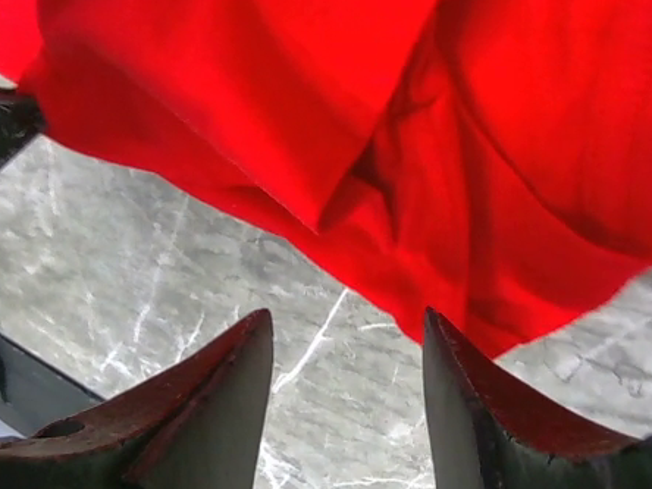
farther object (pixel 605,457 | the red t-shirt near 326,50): The red t-shirt near 326,50
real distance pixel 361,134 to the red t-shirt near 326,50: 0.02 meters
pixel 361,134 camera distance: 0.15 meters
